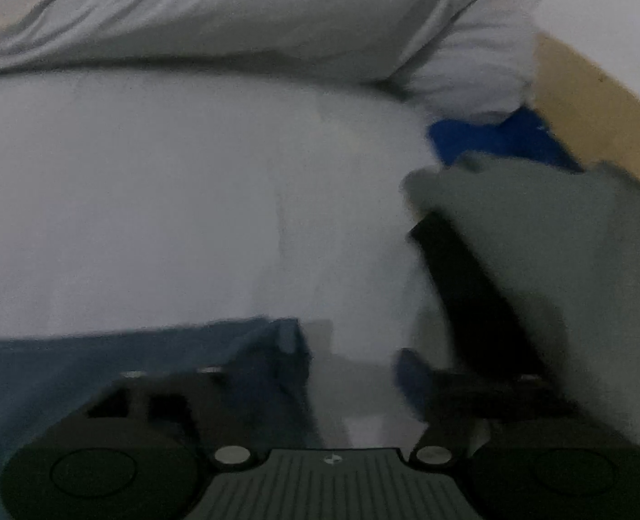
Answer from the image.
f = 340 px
From the lens, point (x=446, y=2) is about 408 millimetres away.
In camera coordinates, point (x=88, y=509) has a depth of 36 millimetres.
Point (x=339, y=247) appears at a camera distance of 238 millimetres.
